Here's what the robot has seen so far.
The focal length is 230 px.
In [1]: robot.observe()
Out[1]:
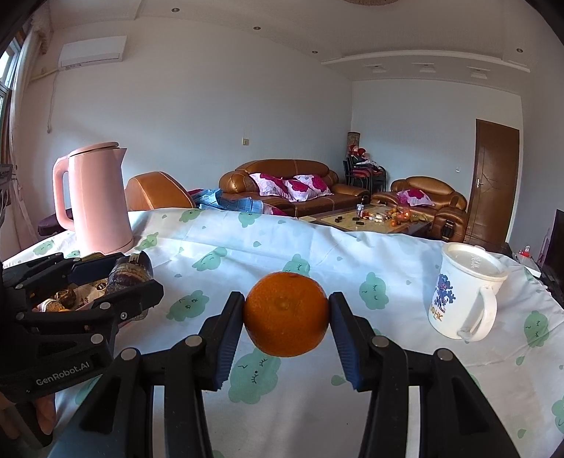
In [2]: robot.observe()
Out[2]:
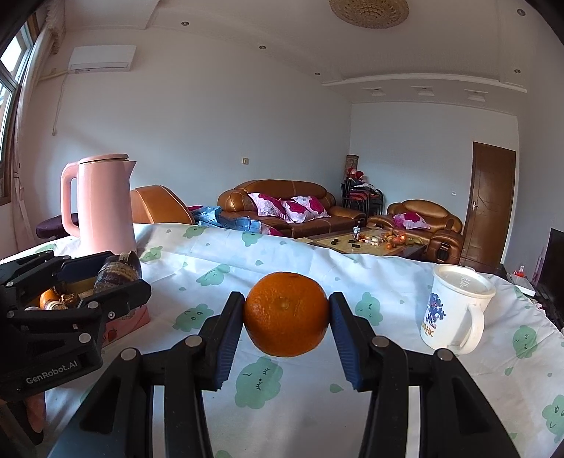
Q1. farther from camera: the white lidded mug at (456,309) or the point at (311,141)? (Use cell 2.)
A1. The point at (311,141).

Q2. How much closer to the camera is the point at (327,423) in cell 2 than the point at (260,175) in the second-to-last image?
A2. 2449 millimeters.

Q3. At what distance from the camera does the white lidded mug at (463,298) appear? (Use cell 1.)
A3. 177 millimeters.

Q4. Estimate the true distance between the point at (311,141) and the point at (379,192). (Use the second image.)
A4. 1557 millimeters.

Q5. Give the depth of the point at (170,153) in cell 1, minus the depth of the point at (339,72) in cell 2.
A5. -856 millimeters.

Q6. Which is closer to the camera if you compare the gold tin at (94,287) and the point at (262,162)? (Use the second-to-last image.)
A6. The gold tin at (94,287).

